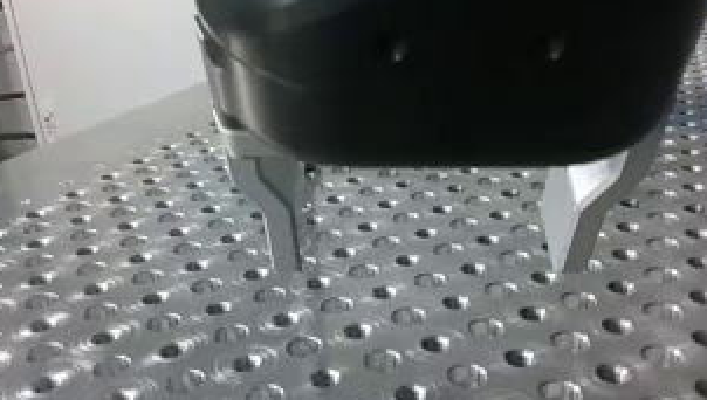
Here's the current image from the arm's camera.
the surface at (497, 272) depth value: 200 mm
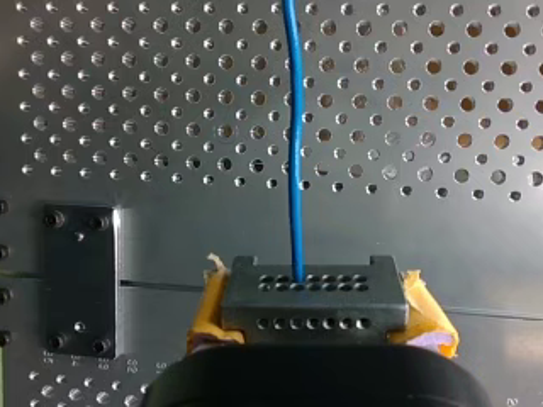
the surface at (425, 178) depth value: 295 mm
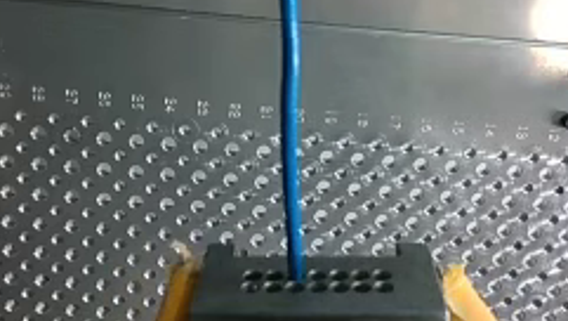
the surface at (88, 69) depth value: 437 mm
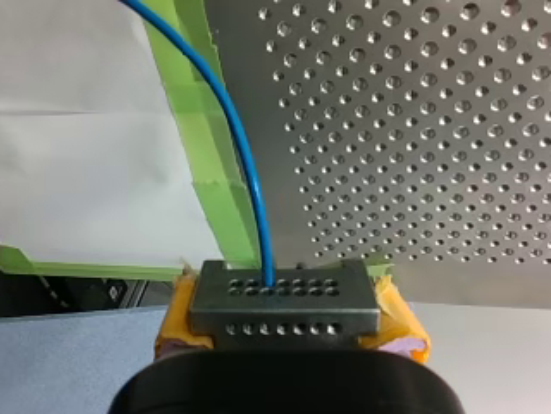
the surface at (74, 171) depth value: 451 mm
